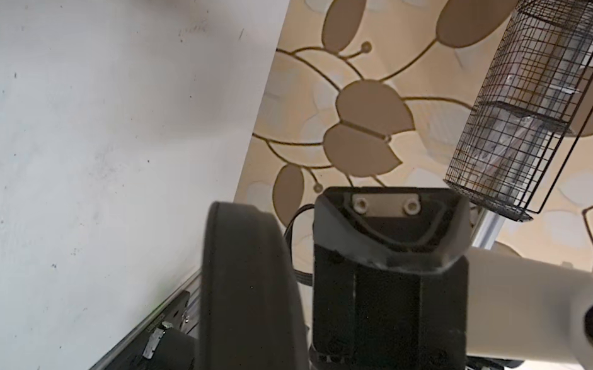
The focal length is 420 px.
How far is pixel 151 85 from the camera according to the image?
1.071ft

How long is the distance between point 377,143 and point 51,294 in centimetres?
56.7

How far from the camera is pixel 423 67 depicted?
0.706m

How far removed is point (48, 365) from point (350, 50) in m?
0.603

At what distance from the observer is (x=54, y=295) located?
0.282 metres

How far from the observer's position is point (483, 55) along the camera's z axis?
68.8 cm

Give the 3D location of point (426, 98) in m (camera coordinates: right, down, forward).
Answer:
(0.206, -0.128, 0.712)

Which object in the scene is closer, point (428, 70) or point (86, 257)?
point (86, 257)

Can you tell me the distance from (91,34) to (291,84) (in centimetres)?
51.9

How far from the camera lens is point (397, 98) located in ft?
2.359

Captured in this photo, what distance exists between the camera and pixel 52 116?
23.0cm

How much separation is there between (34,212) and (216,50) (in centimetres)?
24.8

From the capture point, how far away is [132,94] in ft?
1.000

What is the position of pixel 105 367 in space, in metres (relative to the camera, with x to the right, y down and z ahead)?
(-0.193, 0.173, 0.399)

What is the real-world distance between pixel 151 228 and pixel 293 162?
38.9cm

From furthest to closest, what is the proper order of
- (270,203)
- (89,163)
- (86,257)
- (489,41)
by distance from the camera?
1. (270,203)
2. (489,41)
3. (86,257)
4. (89,163)

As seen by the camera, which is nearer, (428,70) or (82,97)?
(82,97)

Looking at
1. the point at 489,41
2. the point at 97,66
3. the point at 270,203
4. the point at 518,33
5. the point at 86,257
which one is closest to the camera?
the point at 97,66

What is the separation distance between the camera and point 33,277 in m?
0.254

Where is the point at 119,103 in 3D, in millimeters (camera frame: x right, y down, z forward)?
(-125, -53, 291)

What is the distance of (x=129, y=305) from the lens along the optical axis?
417mm

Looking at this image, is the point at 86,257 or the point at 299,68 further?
the point at 299,68

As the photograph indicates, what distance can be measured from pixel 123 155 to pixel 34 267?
3.92 inches
